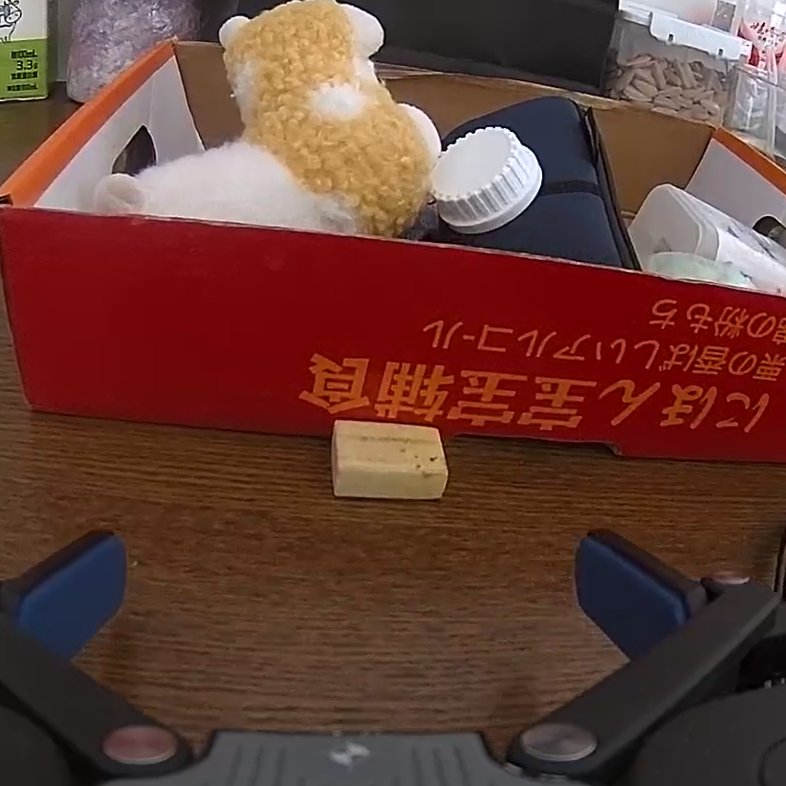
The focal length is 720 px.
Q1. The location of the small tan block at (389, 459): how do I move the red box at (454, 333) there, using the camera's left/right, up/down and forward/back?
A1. left by 17 mm, down by 35 mm, forward by 6 mm

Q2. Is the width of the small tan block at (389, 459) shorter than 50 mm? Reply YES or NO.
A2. YES

